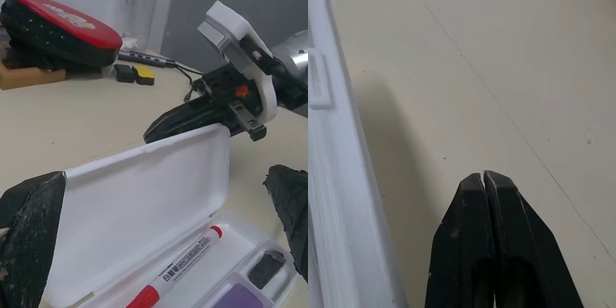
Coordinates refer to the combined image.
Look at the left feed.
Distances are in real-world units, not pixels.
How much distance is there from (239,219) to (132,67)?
0.447 metres

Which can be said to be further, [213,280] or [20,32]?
[20,32]

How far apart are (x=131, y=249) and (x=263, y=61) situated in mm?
181

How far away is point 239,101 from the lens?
0.274 meters

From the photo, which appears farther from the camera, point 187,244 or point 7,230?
point 187,244

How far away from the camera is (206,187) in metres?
0.295

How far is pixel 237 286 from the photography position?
0.248 meters

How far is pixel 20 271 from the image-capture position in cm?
6.4

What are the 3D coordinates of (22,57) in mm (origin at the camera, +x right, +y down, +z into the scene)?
(-232, -170, 514)

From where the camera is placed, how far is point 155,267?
24.5 centimetres

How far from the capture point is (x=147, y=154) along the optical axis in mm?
228

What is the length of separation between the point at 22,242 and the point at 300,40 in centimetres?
30.5

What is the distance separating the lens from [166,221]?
0.263 meters

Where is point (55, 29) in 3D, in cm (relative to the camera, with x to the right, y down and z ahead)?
(-16.4, -20.7, 48.8)

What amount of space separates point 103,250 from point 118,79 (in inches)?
17.86

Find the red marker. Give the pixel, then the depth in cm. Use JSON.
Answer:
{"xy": [170, 278], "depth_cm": 23.5}

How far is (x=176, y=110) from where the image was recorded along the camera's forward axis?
0.295 metres

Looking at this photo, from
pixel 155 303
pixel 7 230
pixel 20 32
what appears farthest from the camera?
pixel 20 32
